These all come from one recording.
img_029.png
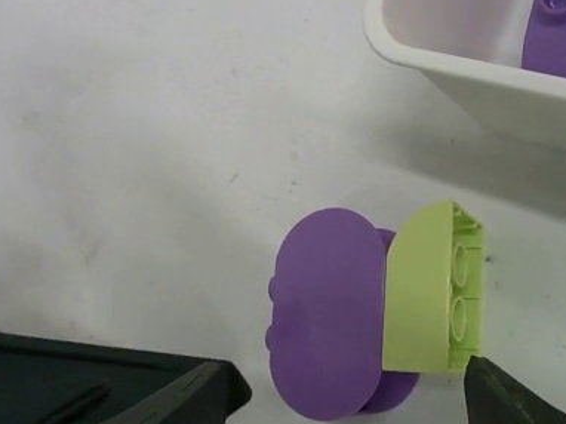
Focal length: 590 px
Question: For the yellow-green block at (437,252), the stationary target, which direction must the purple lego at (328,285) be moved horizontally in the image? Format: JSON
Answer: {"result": "right"}

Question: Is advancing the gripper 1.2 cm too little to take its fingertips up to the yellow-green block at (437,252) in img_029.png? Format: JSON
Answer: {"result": true}

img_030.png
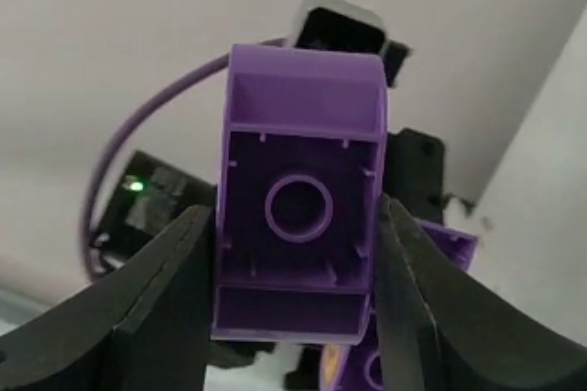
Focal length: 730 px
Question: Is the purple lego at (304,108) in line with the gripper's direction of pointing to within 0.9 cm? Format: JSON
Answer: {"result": false}

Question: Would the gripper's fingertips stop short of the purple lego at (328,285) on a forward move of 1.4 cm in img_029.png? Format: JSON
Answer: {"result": true}

